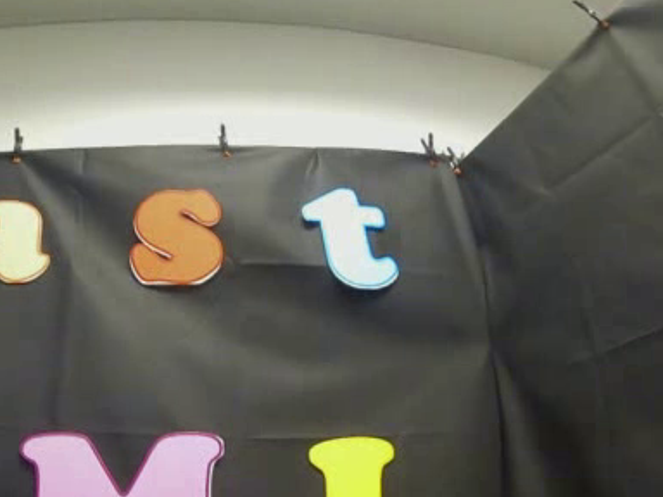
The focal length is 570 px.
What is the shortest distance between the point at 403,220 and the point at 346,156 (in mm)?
256

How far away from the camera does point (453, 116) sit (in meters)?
2.42

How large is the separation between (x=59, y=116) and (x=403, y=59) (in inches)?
64.97

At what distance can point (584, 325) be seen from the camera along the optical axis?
3.223ft

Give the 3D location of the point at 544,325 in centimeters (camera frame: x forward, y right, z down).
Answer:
(107.7, 43.9, 15.3)

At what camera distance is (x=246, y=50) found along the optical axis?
7.692ft

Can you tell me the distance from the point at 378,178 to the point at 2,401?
3.443ft

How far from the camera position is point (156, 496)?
813mm

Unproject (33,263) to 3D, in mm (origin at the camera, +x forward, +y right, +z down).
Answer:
(1041, -602, 25)

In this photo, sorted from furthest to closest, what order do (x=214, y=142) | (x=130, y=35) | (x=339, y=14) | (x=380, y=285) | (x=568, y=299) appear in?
(x=339, y=14)
(x=130, y=35)
(x=214, y=142)
(x=380, y=285)
(x=568, y=299)

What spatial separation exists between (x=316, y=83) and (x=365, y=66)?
0.35 meters

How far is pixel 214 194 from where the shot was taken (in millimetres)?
1279

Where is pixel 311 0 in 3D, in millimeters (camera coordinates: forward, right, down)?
(2483, 13, -1339)

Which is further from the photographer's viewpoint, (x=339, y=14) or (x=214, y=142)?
(x=339, y=14)

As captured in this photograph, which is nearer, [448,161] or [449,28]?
[448,161]

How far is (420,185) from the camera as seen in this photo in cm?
145.9

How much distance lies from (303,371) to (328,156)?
2.217ft

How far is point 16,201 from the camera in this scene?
1134 mm

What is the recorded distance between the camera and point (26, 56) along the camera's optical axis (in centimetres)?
201.3

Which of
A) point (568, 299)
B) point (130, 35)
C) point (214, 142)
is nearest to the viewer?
point (568, 299)

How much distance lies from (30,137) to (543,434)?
144.7cm

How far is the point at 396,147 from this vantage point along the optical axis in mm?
1699

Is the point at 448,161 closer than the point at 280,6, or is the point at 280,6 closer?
the point at 448,161
